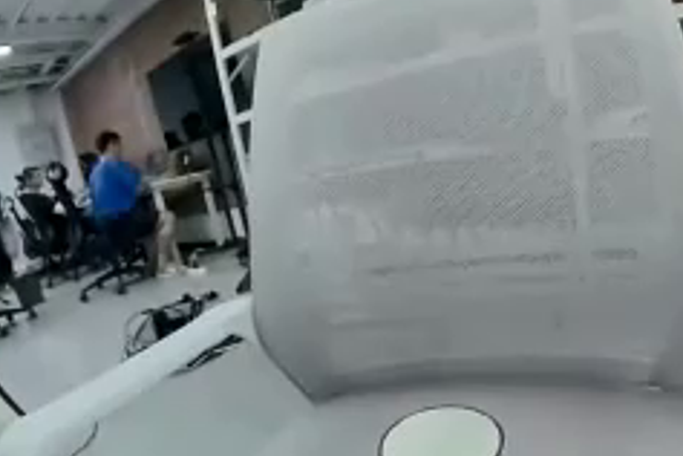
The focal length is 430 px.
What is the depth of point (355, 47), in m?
0.427
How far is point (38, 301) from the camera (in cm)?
316.4
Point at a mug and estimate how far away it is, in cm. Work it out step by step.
Position in the image: (442, 451)
Edge pixels: (378, 448), (502, 448)
Size in the image = 502 - 378 = 124 px
Physical size ~ 7.3 cm
Depth = focal length * physical size / size in the image = 430 * 7.3 / 124 = 25.3 cm
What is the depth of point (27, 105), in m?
4.317
